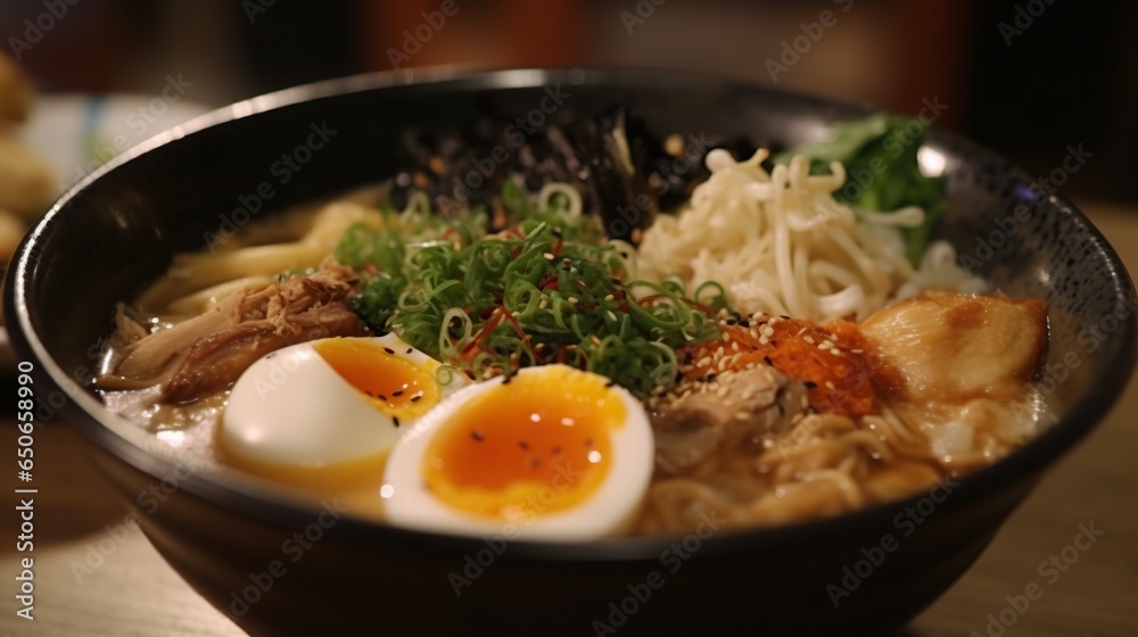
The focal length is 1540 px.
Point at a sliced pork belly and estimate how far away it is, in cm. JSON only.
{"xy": [961, 345], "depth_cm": 33.0}
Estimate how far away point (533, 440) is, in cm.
29.9
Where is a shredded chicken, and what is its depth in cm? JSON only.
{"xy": [239, 334], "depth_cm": 33.2}
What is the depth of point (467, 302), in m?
0.336
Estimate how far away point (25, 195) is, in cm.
44.3
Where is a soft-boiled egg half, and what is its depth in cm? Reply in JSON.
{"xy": [526, 458], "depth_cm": 29.5}
